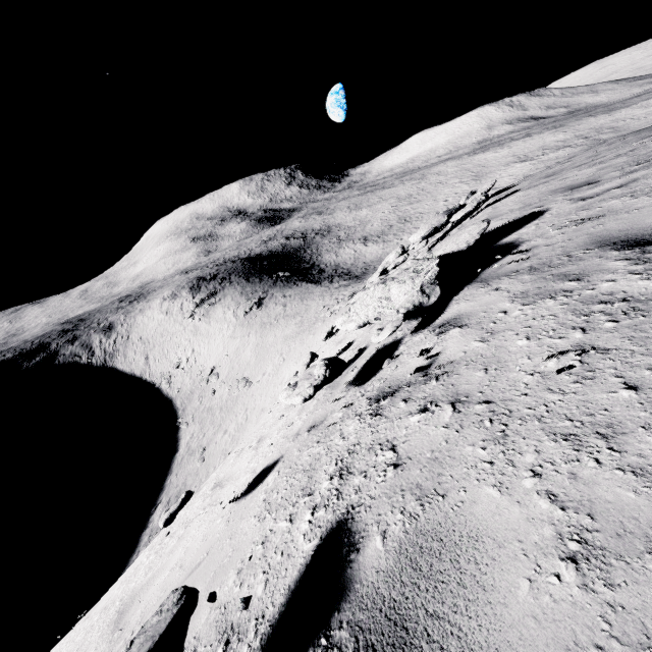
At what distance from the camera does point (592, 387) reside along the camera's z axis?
1884 millimetres

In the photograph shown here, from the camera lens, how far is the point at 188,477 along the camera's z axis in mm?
33344

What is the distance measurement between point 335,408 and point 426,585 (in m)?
3.05

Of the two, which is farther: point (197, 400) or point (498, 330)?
point (197, 400)

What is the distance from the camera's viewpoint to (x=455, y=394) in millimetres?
2422

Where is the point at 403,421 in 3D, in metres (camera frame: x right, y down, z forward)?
(0.62, 0.76, 2.59)

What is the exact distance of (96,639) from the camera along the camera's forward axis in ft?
12.9

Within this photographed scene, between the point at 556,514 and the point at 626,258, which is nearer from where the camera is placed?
the point at 556,514

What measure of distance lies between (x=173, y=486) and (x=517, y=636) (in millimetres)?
39566

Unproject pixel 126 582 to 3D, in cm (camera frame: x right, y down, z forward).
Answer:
(-320, 412, 524)

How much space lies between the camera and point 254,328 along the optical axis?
53.9m

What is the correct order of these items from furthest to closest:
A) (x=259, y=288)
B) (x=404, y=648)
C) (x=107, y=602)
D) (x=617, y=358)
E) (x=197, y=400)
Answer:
(x=259, y=288), (x=197, y=400), (x=107, y=602), (x=617, y=358), (x=404, y=648)

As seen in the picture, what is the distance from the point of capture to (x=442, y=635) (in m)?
1.20

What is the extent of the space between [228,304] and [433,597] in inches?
2503

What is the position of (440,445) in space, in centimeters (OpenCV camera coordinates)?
(72, 75, 204)

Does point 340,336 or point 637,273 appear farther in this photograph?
point 340,336

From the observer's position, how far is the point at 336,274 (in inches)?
2372

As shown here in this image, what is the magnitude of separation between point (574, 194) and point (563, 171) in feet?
12.3

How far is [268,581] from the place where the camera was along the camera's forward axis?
2.18 metres

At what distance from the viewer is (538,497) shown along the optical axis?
4.84 ft

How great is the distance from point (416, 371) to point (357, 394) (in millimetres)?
1110

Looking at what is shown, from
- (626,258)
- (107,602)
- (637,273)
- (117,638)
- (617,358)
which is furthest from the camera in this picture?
(107,602)

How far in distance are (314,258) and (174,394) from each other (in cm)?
4081
